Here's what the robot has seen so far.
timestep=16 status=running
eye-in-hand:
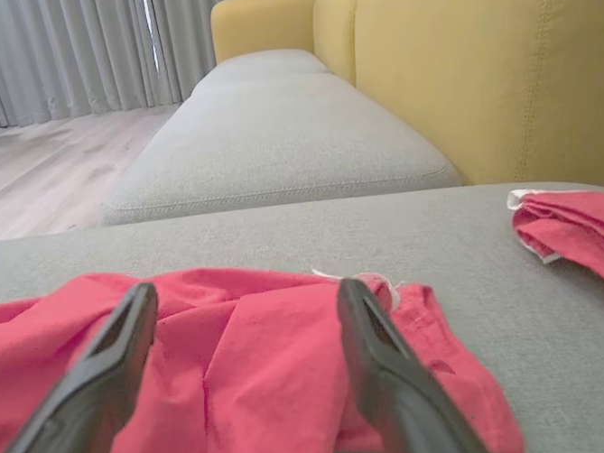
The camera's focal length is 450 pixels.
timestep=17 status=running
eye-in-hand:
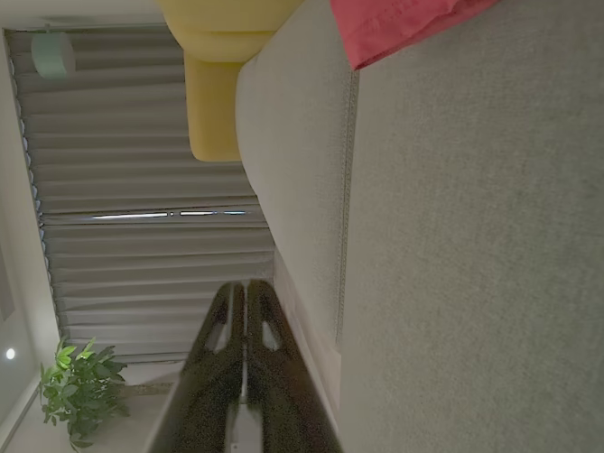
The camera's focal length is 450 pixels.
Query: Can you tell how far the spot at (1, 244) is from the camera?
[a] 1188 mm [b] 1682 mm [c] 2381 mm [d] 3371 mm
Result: d
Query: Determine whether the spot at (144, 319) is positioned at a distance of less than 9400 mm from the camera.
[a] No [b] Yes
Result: b
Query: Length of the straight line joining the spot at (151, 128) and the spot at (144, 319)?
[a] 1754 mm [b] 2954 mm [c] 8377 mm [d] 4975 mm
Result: a
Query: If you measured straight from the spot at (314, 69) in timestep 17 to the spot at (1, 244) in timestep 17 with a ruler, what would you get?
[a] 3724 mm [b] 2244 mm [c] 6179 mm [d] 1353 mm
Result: a
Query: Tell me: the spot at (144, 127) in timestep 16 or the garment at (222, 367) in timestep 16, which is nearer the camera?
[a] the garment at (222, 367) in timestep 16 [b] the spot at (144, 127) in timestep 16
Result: a
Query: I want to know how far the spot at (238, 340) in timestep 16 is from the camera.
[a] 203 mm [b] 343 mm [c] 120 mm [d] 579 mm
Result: a
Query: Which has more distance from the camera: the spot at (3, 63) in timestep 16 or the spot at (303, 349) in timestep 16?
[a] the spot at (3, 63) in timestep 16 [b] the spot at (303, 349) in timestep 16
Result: a
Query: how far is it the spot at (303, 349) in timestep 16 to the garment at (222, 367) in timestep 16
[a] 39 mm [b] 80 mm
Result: a
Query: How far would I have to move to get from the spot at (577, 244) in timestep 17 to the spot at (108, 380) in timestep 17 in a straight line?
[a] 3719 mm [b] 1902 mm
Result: a
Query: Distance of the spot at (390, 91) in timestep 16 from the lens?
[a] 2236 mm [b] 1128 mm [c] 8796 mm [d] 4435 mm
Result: b
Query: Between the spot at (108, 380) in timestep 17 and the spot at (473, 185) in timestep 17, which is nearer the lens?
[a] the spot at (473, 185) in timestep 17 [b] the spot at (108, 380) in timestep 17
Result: a
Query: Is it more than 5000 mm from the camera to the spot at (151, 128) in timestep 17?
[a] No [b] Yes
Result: a
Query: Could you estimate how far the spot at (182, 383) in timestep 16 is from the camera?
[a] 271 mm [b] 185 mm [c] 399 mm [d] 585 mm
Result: b
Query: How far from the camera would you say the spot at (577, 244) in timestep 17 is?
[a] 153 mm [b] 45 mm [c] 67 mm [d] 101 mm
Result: a
